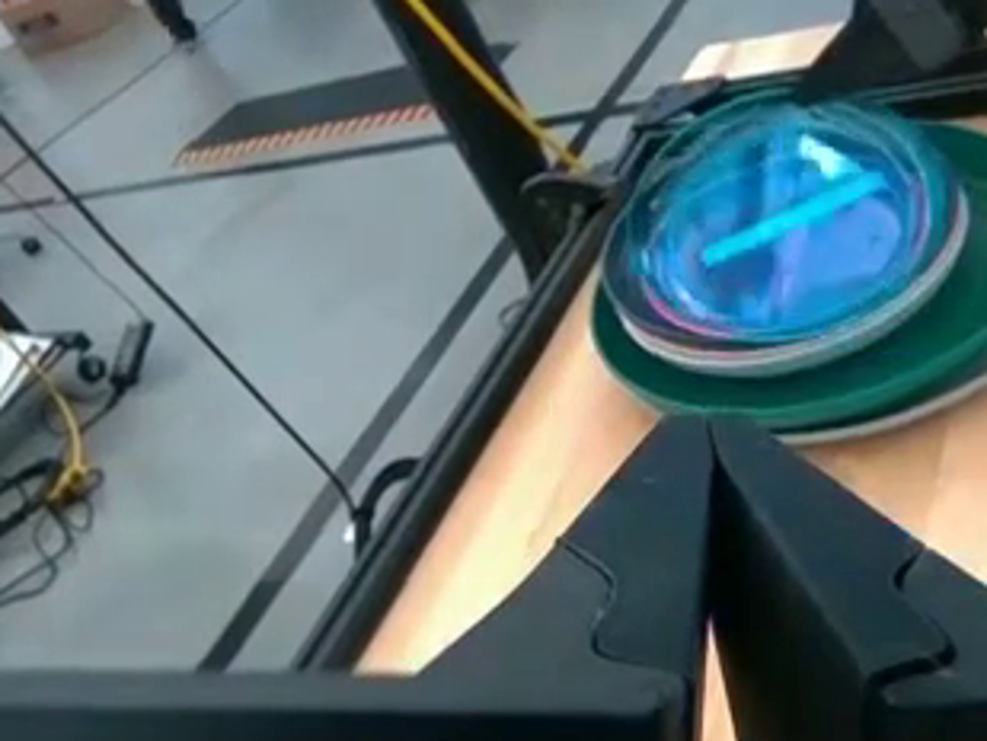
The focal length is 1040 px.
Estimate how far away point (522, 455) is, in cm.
58.7
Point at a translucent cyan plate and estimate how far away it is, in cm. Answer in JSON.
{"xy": [784, 225], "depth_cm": 58.8}
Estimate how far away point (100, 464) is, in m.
2.664
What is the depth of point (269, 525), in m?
2.199
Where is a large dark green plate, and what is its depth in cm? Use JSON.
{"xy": [876, 381], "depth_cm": 48.2}
